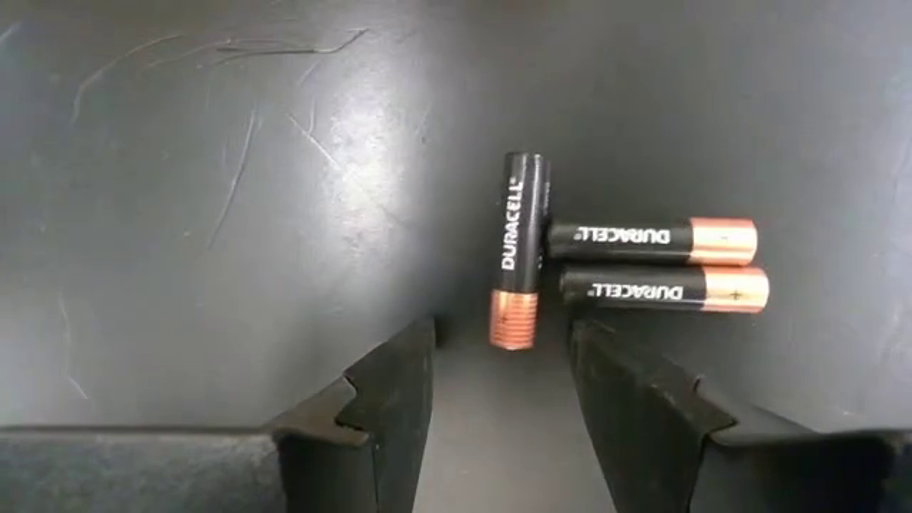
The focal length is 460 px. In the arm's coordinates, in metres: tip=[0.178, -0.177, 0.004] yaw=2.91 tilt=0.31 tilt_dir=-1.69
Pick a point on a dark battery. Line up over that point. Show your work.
Dark battery: pixel (701, 241)
Spot straight below the gripper: (501, 337)
Gap right in the picture ~ 0.048 m
Gap up in the picture ~ 0.024 m
Picture right, in the arm's axes = (cos(yaw), sin(yaw)) = (cos(2.91), sin(2.91)) = (-0.973, 0.230)
Picture up, in the arm's axes = (-sin(yaw), cos(yaw)) = (-0.230, -0.973)
Move = gap right * picture right + gap up * picture up = 0.048 * (-0.973, 0.230) + 0.024 * (-0.230, -0.973) = (-0.052, -0.012) m
New position = tip + move = (0.178, -0.177) + (-0.052, -0.012) = (0.126, -0.189) m
Length of the move = sqrt((-0.052)**2 + (-0.012)**2) = 0.053 m
Already lined up (within 0.02 m)? 0.053 >= 0.02, so no
